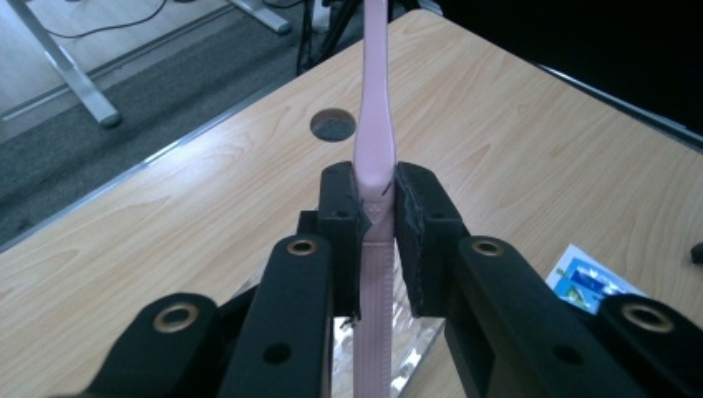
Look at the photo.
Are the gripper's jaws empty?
No, they are holding something.

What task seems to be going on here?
Picking up or moving a long pink object.

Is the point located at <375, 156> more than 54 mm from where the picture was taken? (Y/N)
Y

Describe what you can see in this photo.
A black two-jawed gripper holds a long, thin pink object above a desk with a light wood-grain top. Clear, shiny plastic lies on the desk beneath the gripper, and something flat with a blue and white design is off to the right. Past the desk are a grey floor, pale metal legs and a dark cable.

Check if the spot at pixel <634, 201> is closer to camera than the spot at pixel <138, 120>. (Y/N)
Y

